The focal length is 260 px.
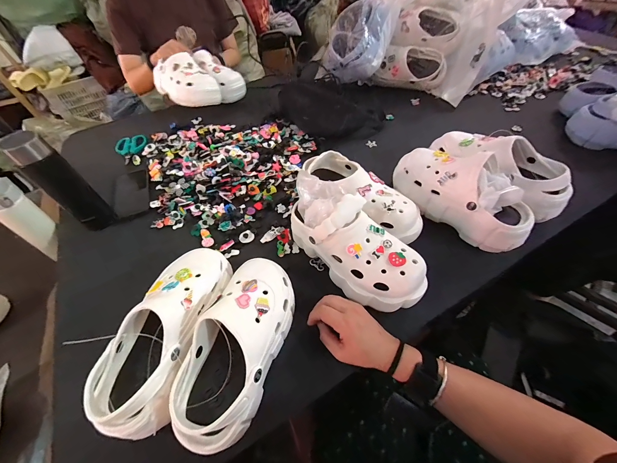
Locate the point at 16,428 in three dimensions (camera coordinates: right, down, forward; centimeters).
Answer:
(-49.9, 33.7, 44.7)

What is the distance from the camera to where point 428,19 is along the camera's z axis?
0.733m

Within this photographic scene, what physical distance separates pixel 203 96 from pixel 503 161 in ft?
2.510

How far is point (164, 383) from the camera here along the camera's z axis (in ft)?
1.073

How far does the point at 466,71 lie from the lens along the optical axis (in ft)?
2.511

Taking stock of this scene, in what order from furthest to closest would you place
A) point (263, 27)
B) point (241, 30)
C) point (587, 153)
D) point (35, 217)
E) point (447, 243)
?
point (263, 27) → point (241, 30) → point (587, 153) → point (35, 217) → point (447, 243)

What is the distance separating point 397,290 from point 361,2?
819 millimetres

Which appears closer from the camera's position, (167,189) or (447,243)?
(447,243)

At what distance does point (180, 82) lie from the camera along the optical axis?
719 mm

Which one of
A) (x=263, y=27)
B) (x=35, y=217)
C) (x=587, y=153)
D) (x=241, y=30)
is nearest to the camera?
(x=35, y=217)

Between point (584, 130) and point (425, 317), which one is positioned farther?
point (584, 130)

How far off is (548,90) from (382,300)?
90.6 cm

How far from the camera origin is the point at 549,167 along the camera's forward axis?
0.501 meters

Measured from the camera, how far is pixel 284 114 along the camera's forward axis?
0.762 meters

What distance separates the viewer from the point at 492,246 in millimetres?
466

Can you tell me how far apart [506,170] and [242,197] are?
21.12 inches

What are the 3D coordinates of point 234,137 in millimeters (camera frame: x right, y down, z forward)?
(-210, -270, 747)

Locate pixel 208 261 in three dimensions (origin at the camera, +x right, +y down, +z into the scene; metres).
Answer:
(-0.164, 0.048, 0.428)

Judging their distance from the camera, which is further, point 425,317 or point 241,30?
point 241,30

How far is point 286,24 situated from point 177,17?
1.504m

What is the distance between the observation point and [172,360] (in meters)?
0.336

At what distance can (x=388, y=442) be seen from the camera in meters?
0.449

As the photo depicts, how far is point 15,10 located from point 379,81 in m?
2.485
